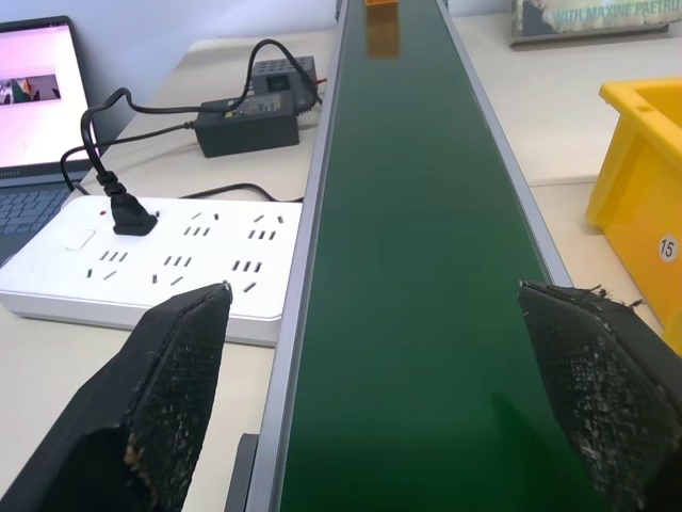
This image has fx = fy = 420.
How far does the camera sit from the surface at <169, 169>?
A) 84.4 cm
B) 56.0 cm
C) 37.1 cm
C
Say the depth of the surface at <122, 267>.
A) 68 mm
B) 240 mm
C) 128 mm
B
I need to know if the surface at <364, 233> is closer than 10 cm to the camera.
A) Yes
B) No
B
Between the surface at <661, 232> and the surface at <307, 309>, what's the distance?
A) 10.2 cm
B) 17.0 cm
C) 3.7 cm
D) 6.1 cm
B
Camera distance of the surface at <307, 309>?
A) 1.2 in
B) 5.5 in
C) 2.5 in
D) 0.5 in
B
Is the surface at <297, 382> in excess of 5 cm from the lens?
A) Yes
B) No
A
